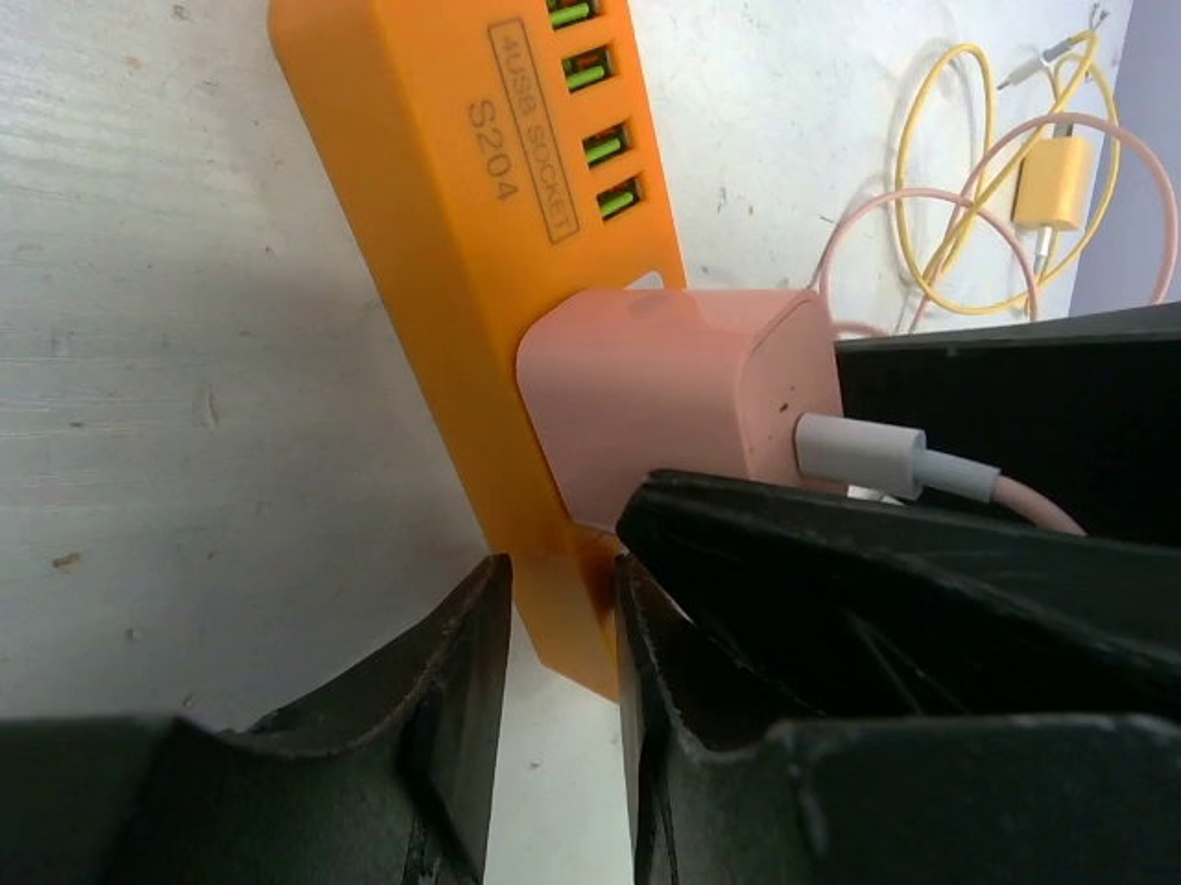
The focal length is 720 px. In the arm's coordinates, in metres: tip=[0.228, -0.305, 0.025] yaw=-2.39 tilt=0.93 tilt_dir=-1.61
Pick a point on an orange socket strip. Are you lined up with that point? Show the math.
Orange socket strip: pixel (453, 111)
Where the gripper would land, going straight down: (562, 567)
Gap right in the picture ~ -0.029 m
Gap up in the picture ~ 0.082 m
Picture right, in the arm's axes = (cos(yaw), sin(yaw)) = (cos(-2.39), sin(-2.39)) = (-0.731, -0.683)
Picture up, in the arm's axes = (-sin(yaw), cos(yaw)) = (0.683, -0.731)
Move = gap right * picture right + gap up * picture up = -0.029 * (-0.731, -0.683) + 0.082 * (0.683, -0.731) = (0.077, -0.040) m
New position = tip + move = (0.228, -0.305) + (0.077, -0.040) = (0.305, -0.345) m
Length of the move = sqrt(0.077**2 + (-0.040)**2) = 0.087 m
Lined up (within 0.02 m)? 0.087 >= 0.02, so no
